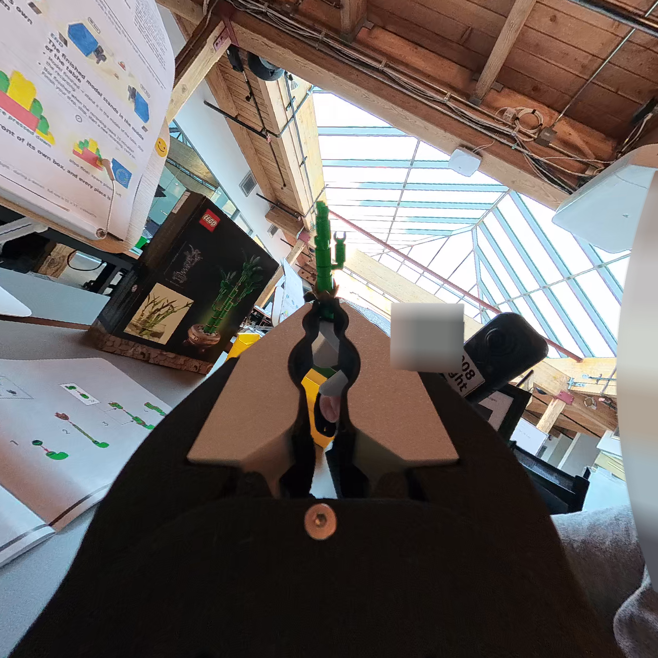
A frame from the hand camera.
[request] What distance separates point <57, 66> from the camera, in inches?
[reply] 11 inches
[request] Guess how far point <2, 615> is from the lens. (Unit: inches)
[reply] 5 inches
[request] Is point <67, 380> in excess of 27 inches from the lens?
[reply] no
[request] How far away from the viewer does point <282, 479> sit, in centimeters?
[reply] 23 centimeters
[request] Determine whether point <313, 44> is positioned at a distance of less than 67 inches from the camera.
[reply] no
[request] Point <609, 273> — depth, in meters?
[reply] 4.44 meters
